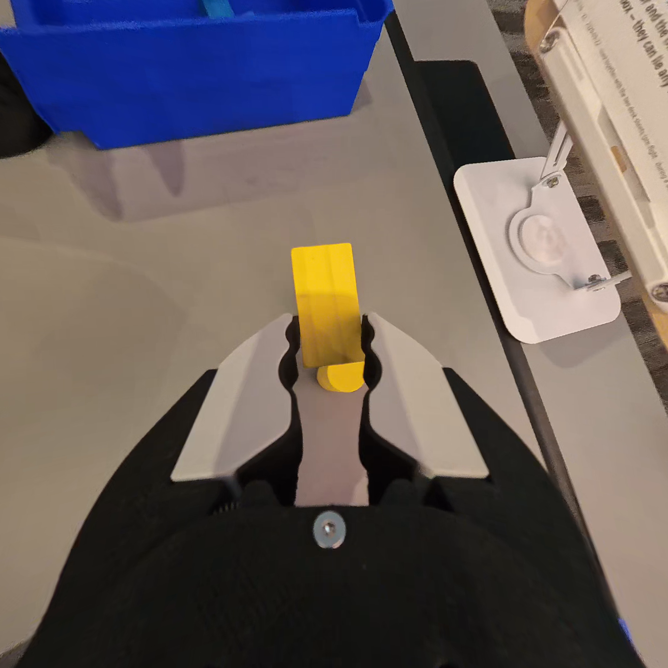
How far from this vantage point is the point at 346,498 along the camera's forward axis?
0.245 meters

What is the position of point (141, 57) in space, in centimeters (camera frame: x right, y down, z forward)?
(-14.0, -20.2, 20.4)

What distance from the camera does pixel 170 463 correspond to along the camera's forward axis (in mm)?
65

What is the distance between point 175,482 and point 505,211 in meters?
0.407

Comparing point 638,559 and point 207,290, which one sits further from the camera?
point 638,559

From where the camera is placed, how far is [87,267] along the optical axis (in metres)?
0.246

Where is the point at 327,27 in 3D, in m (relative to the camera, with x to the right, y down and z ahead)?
(-0.005, -0.249, 0.227)

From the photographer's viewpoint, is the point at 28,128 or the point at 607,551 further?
the point at 607,551

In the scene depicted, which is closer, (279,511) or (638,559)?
(279,511)

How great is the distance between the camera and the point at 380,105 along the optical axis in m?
0.342

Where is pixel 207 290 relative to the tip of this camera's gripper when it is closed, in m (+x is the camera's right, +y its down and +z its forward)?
(-0.116, -0.034, 0.115)

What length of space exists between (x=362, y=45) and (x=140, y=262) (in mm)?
281

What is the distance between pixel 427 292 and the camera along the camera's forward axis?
30.1cm

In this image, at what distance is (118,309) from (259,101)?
0.237m

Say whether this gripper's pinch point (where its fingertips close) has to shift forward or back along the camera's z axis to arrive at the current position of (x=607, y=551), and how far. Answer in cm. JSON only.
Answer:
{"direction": "forward", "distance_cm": 13.2}

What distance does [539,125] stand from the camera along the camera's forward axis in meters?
0.384

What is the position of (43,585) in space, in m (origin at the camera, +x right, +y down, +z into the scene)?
(-0.204, 0.177, 0.197)

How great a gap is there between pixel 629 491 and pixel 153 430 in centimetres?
44.5

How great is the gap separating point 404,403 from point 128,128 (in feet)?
1.117

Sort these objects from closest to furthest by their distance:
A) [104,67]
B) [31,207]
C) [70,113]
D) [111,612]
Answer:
[111,612]
[104,67]
[70,113]
[31,207]

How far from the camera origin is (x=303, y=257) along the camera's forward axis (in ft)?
0.454

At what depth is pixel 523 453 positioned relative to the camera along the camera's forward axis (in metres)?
0.068

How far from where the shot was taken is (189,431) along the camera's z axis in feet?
0.239

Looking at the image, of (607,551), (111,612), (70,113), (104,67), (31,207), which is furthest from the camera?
(607,551)

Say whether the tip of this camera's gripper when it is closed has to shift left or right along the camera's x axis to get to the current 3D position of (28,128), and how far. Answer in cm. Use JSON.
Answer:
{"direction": "left", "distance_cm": 26.9}

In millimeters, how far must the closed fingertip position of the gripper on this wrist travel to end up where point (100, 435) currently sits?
217

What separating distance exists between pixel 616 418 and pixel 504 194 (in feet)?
0.935
